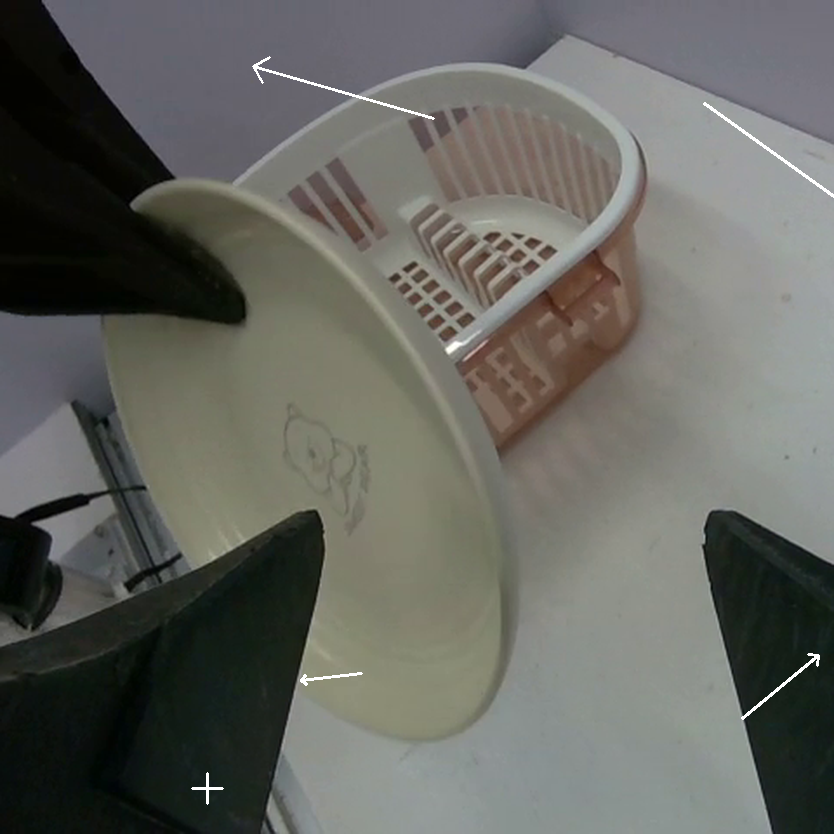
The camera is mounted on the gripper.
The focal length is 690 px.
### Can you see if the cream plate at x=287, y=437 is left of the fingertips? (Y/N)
Y

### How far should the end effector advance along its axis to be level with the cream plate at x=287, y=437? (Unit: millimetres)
86 mm

